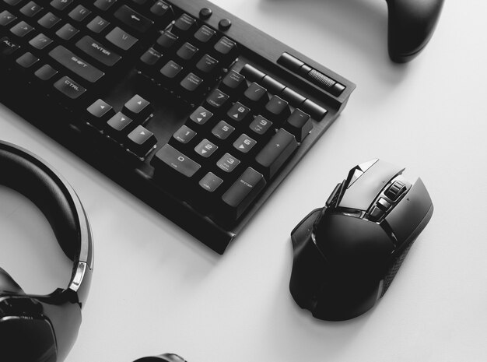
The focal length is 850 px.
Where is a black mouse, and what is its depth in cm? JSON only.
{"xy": [356, 240], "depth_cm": 57.6}
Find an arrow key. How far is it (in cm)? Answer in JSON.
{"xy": [141, 141], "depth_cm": 63.3}
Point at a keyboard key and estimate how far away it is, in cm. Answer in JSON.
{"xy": [75, 64], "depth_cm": 66.2}
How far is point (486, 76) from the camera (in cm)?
73.2
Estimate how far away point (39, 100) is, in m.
0.663
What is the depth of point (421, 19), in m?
0.724
